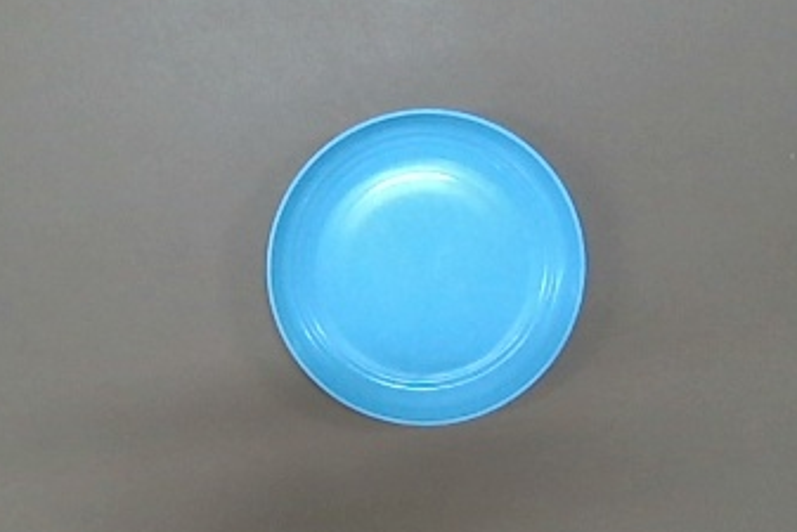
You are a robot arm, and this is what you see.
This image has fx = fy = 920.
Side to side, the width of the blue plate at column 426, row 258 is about 0.197 m.
